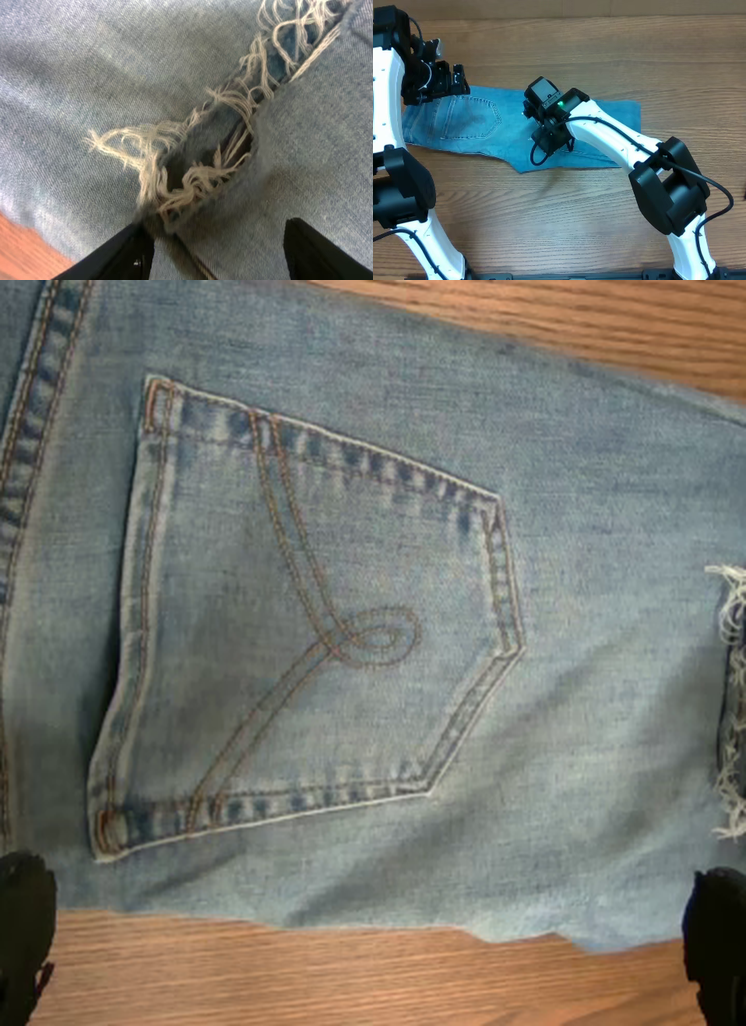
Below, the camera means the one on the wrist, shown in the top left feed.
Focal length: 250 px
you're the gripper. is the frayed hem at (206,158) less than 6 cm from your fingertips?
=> yes
